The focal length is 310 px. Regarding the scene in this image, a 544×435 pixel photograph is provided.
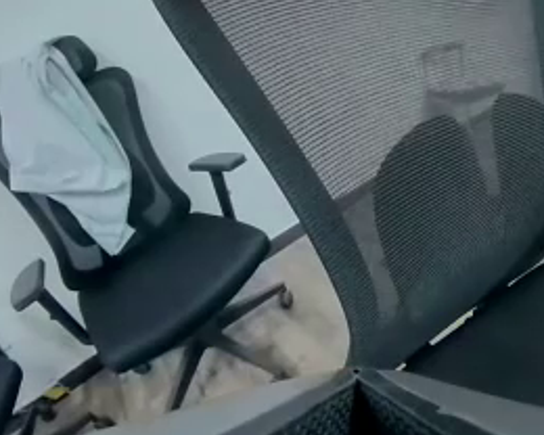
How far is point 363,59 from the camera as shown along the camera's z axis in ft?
0.837

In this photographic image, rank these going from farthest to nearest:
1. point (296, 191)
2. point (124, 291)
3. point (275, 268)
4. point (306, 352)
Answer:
point (275, 268) → point (306, 352) → point (124, 291) → point (296, 191)

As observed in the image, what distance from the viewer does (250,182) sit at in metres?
1.345

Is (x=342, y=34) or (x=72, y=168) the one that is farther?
(x=72, y=168)

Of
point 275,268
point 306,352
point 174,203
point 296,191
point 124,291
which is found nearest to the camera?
point 296,191

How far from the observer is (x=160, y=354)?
27.03 inches

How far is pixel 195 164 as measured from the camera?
3.051ft

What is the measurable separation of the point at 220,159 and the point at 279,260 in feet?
2.212

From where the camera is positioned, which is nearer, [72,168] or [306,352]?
[72,168]

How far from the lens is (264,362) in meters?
0.947

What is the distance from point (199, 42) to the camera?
224 millimetres

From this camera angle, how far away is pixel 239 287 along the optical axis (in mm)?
787

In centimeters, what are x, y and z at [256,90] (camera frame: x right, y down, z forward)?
(-1.5, -9.8, 24.0)

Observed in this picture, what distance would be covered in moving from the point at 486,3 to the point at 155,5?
1.106 ft

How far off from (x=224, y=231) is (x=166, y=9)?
74.7cm

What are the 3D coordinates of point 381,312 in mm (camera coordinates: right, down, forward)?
(100, 91, 277)

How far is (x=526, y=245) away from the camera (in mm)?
325

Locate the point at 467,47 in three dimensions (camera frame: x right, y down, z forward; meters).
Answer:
(0.198, -0.185, 0.266)

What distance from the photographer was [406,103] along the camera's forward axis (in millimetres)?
266

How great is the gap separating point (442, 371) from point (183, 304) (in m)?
0.573

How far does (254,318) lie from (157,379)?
16.86 inches

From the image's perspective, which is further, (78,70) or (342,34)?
(78,70)

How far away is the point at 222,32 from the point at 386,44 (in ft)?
0.476
